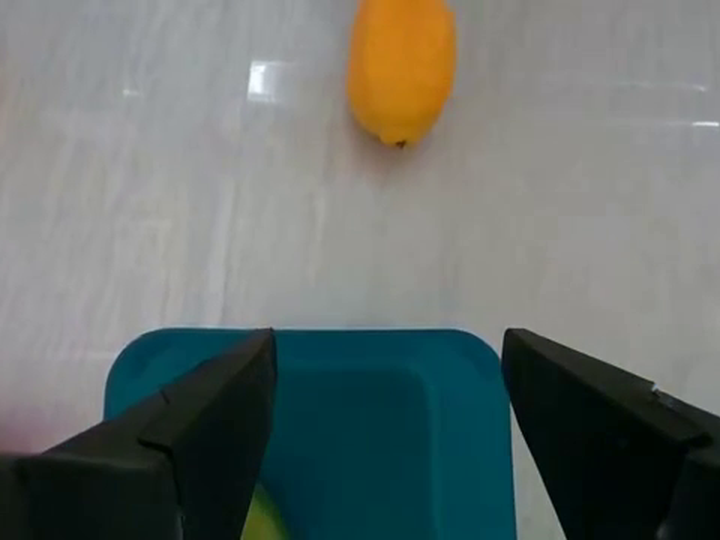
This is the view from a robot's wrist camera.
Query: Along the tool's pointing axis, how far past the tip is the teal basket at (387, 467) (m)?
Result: 0.072 m.
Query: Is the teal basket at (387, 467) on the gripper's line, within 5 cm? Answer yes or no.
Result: No.
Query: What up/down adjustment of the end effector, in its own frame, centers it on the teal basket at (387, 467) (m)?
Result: 0.094 m down.
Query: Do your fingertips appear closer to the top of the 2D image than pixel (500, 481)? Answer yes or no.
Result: Yes.
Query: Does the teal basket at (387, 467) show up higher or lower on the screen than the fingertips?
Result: Lower.
